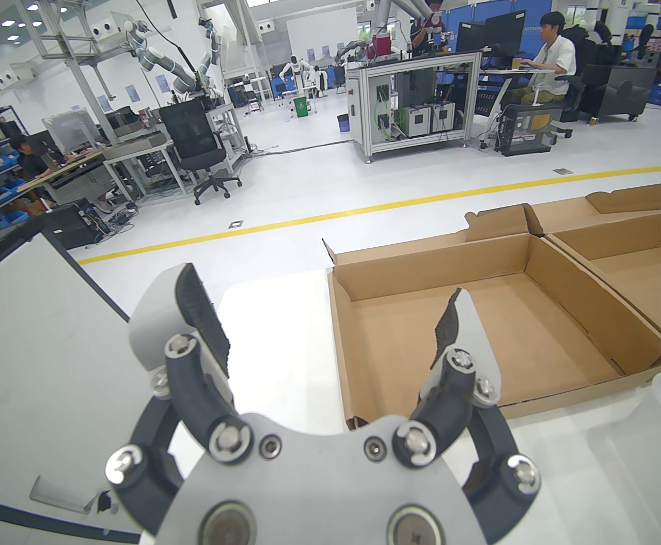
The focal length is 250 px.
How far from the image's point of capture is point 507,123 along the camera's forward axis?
2405 mm

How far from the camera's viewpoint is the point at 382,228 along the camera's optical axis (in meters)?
1.861

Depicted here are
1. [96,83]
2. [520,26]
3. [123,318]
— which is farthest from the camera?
[96,83]

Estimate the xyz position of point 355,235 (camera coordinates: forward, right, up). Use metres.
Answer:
(1.861, 0.251, 0.303)

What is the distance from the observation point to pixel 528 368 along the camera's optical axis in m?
0.275

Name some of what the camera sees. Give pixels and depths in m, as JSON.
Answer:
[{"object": "metal-framed equipment rack", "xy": [413, 111], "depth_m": 2.615}, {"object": "green bin", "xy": [300, 108], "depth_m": 5.488}, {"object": "black office chair", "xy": [204, 149], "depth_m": 2.826}, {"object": "white board", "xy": [321, 32], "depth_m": 4.722}]

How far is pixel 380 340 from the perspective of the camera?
13.48 inches

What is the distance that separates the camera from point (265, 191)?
2.839 metres

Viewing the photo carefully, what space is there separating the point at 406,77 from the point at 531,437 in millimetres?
3527

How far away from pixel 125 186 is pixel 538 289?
14.905 feet

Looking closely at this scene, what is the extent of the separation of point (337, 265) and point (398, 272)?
0.097 metres

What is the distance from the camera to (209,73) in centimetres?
373.5

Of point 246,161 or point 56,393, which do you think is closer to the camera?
point 56,393

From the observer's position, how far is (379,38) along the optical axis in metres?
2.438

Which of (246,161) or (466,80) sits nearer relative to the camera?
(466,80)

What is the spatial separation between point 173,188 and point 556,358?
169.00 inches

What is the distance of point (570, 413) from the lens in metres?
0.231

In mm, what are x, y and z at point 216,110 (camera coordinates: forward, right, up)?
(3072, -1364, 2131)
